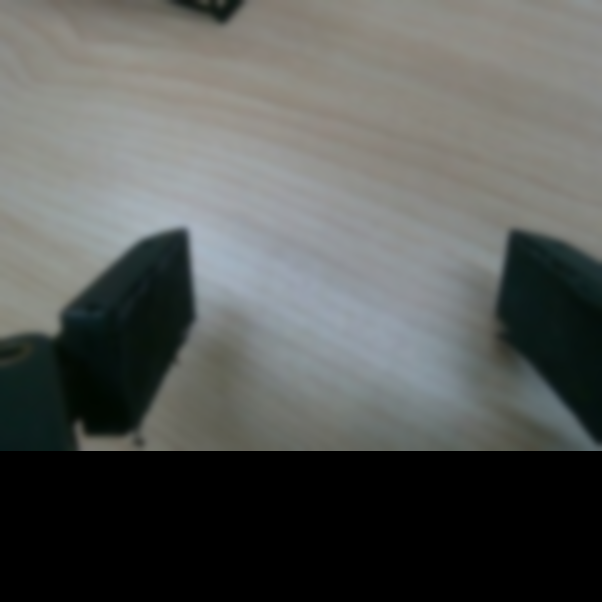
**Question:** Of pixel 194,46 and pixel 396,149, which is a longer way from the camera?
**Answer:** Pixel 194,46.

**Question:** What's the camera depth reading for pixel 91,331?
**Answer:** 0.061 m.

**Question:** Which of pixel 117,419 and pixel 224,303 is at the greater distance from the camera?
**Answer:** Pixel 224,303.

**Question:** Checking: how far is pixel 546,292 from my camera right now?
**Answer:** 0.074 m.

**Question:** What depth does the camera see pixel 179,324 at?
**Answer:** 0.087 m.

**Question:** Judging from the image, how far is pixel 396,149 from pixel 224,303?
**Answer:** 0.070 m.

